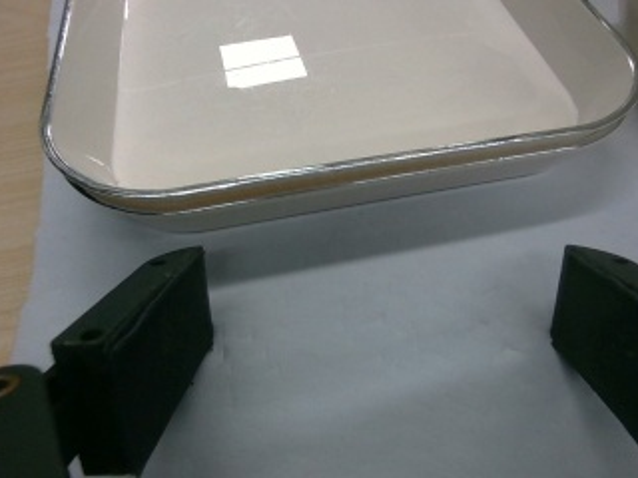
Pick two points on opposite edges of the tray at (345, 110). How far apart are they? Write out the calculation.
Actual size ~ 13.7 cm
Opposite edges: (46, 113), (625, 113)
Apparent size = 625 - 46 = 579 px
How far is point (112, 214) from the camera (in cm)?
11.7
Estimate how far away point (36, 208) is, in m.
0.135
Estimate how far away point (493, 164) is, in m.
0.106
